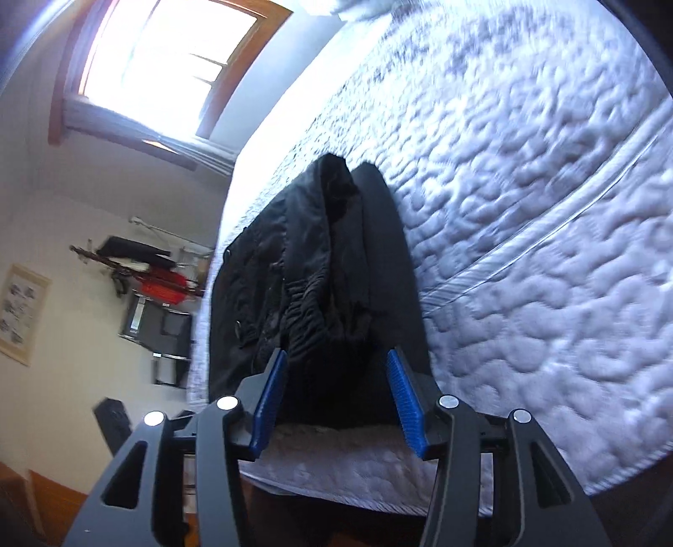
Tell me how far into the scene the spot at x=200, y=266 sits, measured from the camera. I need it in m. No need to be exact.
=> 2.4
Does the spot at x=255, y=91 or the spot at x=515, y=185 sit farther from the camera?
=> spot at x=255, y=91
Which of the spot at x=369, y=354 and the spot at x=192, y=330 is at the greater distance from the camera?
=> spot at x=192, y=330
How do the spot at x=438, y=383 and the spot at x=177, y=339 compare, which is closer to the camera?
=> spot at x=438, y=383
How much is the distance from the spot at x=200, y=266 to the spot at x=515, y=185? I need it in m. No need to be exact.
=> 2.8
